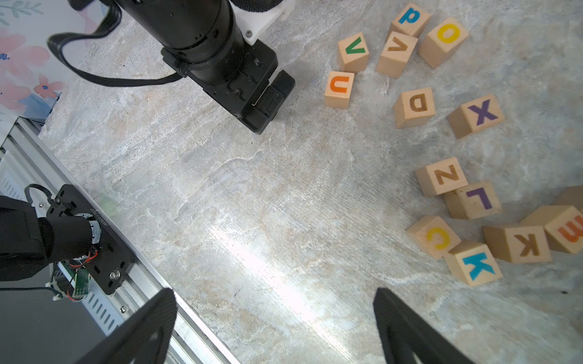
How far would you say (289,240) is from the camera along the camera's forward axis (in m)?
0.27

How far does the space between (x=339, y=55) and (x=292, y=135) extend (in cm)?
11.0

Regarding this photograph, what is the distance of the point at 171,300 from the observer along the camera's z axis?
88 millimetres

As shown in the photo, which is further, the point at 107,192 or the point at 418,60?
the point at 107,192

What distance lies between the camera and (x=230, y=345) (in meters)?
0.28

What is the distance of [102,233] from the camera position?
320mm

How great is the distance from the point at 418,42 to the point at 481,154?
0.480 feet

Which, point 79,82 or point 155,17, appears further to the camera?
point 79,82

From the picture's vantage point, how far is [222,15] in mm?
145

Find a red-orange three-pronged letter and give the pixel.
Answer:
[571,231]

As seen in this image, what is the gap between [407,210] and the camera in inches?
10.00

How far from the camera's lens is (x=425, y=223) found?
22.5 cm

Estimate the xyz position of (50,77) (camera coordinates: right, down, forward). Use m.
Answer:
(-0.506, -0.204, 0.401)

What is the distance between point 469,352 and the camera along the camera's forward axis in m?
0.23

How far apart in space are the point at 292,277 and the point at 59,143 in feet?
1.61

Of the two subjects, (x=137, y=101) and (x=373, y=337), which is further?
(x=137, y=101)

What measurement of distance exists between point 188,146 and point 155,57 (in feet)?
0.56

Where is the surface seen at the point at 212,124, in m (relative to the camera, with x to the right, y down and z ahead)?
(-0.123, -0.082, 0.312)
